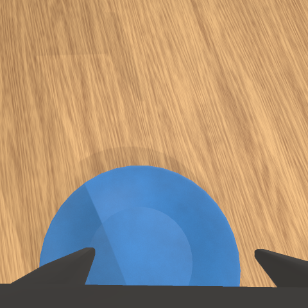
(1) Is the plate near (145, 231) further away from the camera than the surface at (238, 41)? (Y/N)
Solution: N
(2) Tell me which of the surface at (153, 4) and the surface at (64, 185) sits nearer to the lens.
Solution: the surface at (64, 185)
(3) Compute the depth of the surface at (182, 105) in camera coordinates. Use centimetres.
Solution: 31.7 cm
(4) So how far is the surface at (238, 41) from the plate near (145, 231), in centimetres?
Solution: 25.8 cm
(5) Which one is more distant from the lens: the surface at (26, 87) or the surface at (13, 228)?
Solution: the surface at (26, 87)
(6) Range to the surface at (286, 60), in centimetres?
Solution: 34.4 cm
